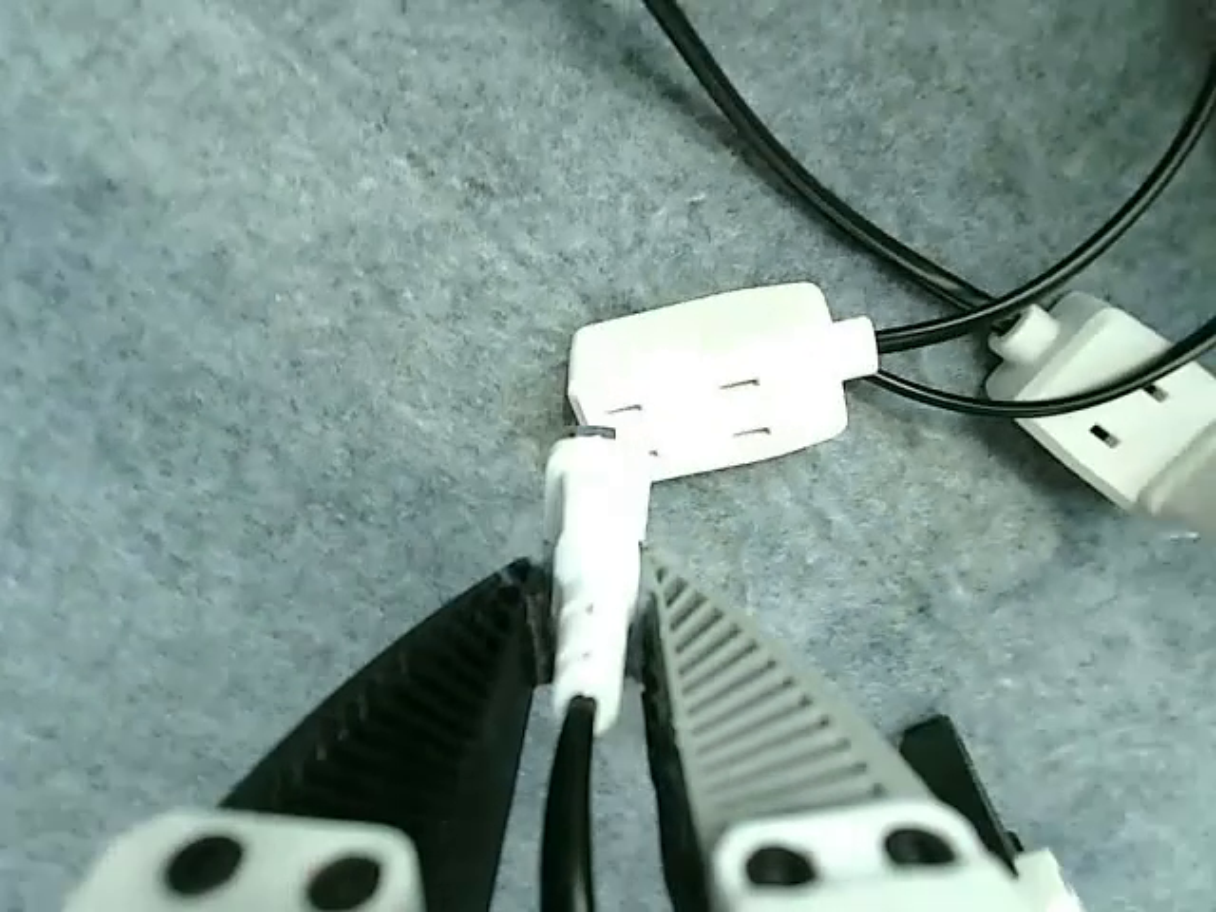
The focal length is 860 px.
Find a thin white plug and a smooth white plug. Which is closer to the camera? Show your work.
Thin white plug: pixel (593, 664), depth: about 11.3 cm
Smooth white plug: pixel (715, 380), depth: about 17.5 cm
Comparison: 11.3 < 17.5
Closer to the camera: thin white plug
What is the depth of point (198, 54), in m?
0.153
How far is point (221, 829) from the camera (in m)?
0.074
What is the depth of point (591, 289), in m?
0.175
